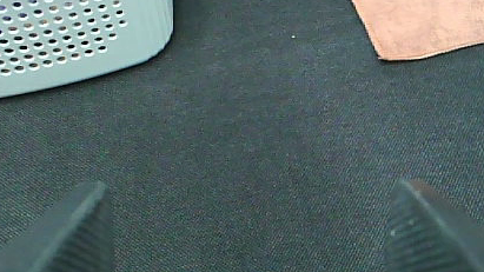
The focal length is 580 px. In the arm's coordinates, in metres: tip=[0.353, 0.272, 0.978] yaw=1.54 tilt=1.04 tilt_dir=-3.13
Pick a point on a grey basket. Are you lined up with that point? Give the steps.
Grey basket: pixel (84, 17)
Spot straight below the gripper: below the picture
Offset right in the picture ≈ -0.123 m
Offset up in the picture ≈ 0.235 m
Picture right, in the arm's axes = (cos(yaw), sin(yaw)) = (cos(1.54), sin(1.54)) = (0.031, 1.000)
Picture up, in the arm's axes = (-sin(yaw), cos(yaw)) = (-1.000, 0.031)
Move = offset right × picture right + offset up × picture up = -0.123 × (0.031, 1.000) + 0.235 × (-1.000, 0.031) = (-0.239, -0.116) m
Target = tip + move = (0.353, 0.272) + (-0.239, -0.116) = (0.114, 0.156) m
Distance to move = √((-0.239)² + (-0.116)²) = 0.266 m
Lined up (within 0.02 m)? 0.266 ≥ 0.02, so no
